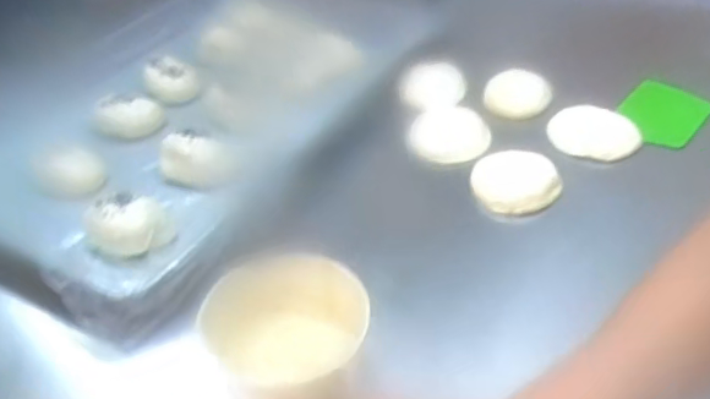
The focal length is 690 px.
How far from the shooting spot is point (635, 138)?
0.753 m

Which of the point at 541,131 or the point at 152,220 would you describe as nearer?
the point at 152,220

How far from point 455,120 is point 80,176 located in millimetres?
438

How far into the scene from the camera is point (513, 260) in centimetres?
68.4

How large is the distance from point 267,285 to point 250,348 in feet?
0.167

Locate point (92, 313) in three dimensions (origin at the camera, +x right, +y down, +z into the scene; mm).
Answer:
(-219, 95, 578)

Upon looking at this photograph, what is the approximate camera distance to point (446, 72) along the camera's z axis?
88.7cm

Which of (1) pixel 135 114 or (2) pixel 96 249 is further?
(1) pixel 135 114

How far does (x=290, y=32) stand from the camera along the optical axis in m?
1.079

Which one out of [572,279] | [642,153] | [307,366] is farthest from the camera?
[642,153]

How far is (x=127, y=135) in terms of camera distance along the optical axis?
2.798ft

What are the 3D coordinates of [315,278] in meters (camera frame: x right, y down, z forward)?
(-0.033, 0.065, 0.568)

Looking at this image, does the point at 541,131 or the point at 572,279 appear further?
the point at 541,131

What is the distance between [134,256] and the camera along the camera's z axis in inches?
26.61

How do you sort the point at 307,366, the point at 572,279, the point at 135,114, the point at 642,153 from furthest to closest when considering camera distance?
the point at 135,114 > the point at 642,153 > the point at 572,279 > the point at 307,366

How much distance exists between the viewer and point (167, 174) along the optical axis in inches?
30.39

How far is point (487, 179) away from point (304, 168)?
0.189m

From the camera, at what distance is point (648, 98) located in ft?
2.728

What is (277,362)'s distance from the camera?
21.56 inches

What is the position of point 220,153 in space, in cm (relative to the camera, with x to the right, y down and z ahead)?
(-14.6, -5.0, 75.4)

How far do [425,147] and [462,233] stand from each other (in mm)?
131

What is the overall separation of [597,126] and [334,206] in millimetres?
315

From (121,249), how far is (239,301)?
187 mm
